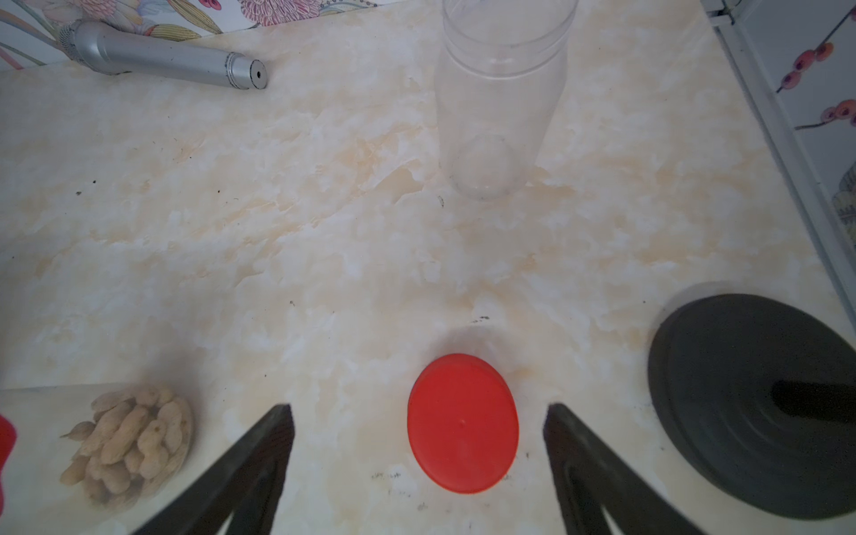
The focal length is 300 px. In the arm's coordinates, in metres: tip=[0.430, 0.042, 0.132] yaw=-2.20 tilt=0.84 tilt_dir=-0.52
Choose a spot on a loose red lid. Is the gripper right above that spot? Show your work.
Loose red lid: pixel (462, 424)
Spot straight below the gripper: (438, 405)
Error right in the image ≈ 0.013 m
Error up in the image ≈ -0.010 m
Image right, in the arm's axes = (cos(yaw), sin(yaw)) = (cos(-2.20), sin(-2.20)) = (-0.589, -0.808)
Image up, in the arm's axes = (-sin(yaw), cos(yaw)) = (0.808, -0.589)
Move = error right × image right + error up × image up = 0.013 × (-0.589, -0.808) + (-0.010) × (0.808, -0.589) = (-0.016, -0.005) m
New position = tip + move = (0.430, 0.042) + (-0.016, -0.005) = (0.414, 0.037) m
Distance to move = √((-0.016)² + (-0.005)²) = 0.017 m
Lined up (within 0.02 m)? 0.017 < 0.02, so yes
